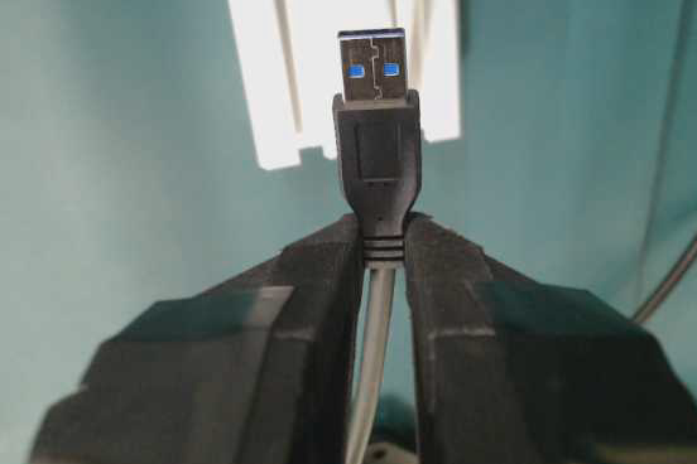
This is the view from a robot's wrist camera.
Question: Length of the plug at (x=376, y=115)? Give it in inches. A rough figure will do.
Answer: 2 in

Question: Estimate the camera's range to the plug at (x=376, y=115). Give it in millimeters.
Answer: 152 mm

